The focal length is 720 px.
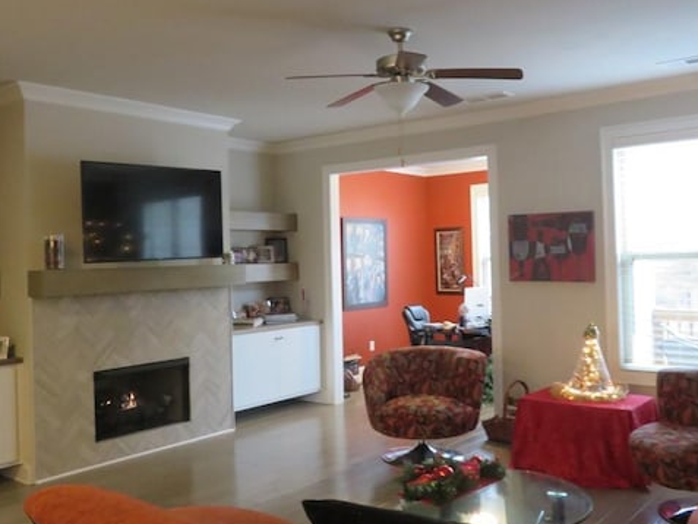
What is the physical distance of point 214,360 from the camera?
18.9 ft

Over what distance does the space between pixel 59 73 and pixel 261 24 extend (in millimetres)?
1543

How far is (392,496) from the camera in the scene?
4.16 meters

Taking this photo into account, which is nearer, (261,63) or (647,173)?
(261,63)

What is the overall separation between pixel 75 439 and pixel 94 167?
1.84 m

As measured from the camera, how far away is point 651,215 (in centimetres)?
511

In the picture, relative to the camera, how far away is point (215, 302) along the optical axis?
18.9 ft

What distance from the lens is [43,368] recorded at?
15.2ft

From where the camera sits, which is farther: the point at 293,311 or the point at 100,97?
the point at 293,311

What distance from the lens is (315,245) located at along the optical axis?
22.8 ft

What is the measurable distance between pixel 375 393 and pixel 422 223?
4.88 m

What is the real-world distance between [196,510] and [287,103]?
318 cm

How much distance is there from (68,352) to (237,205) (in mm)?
2532

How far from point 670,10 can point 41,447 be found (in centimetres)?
444

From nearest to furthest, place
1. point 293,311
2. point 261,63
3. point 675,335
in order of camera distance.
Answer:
point 261,63 < point 675,335 < point 293,311

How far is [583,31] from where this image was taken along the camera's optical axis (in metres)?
3.76

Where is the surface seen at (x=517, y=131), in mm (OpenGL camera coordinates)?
(1313, 1025, -5616)

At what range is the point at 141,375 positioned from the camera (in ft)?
17.5

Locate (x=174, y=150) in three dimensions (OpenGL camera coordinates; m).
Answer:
(-1.35, 0.87, -5.49)

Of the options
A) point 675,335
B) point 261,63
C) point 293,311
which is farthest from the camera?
point 293,311

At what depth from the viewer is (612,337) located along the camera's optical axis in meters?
5.21

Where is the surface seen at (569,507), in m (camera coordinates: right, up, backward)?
(0.94, -1.04, -3.11)

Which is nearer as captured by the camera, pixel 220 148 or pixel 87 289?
pixel 87 289
